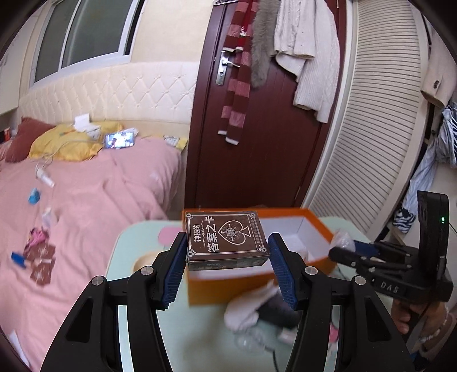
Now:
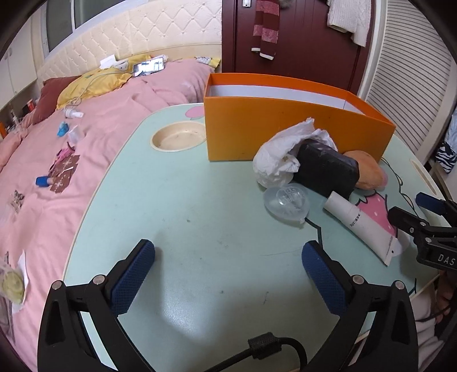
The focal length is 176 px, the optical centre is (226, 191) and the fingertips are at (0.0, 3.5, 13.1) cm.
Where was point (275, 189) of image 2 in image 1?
[241, 334]
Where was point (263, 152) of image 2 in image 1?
[232, 313]
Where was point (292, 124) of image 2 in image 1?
[255, 286]
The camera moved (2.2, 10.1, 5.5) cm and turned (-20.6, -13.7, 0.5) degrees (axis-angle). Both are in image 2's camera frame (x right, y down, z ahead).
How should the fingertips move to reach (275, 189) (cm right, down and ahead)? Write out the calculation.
Same point in image 1: (241, 334)
Lens distortion: too large to triangulate
Depth: about 14.2 cm
Right of the camera = (x - centre x) * depth / focal length = (275 - 226) * 14.2 / 176 = 4.0 cm
Down from the camera = (y - centre y) * depth / focal length = (189 - 191) * 14.2 / 176 = -0.2 cm
From the fingertips = (right, down, depth) - fingertips = (4.0, -0.2, 14.2) - (0.0, 3.5, 13.1) = (4.0, -3.7, 1.1) cm
Would closing now pinch that exact spot? no
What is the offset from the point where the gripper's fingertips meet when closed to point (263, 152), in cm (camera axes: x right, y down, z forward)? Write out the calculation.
Same point in image 1: (232, 313)
Lens distortion: too large to triangulate
Depth: about 13.6 cm
Right of the camera: about 2.9 cm
Down from the camera: about -3.2 cm
From the fingertips = (right, down, depth) - fingertips = (2.9, -3.2, 13.6) - (0.0, 3.5, 13.1) = (2.9, -6.7, 0.5) cm
Would closing now pinch that exact spot? no
